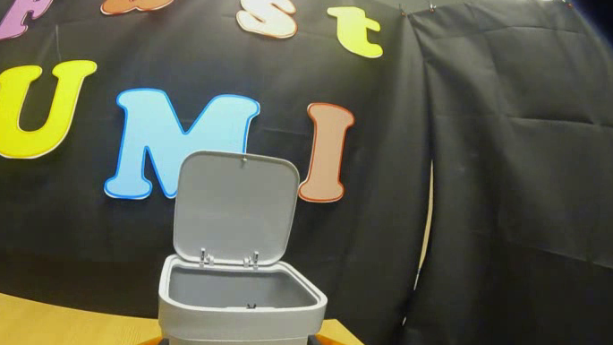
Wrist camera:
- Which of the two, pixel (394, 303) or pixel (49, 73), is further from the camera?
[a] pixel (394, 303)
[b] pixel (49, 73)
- [a] pixel (394, 303)
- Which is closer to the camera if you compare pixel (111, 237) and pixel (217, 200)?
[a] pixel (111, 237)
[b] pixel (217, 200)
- [b] pixel (217, 200)
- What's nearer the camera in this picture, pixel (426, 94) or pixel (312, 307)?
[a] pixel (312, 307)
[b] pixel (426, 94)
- [a] pixel (312, 307)
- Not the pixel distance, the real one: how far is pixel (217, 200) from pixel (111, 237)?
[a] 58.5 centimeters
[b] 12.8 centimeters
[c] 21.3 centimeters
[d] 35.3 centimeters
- [d] 35.3 centimeters
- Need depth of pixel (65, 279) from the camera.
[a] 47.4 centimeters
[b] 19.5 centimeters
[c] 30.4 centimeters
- [a] 47.4 centimeters
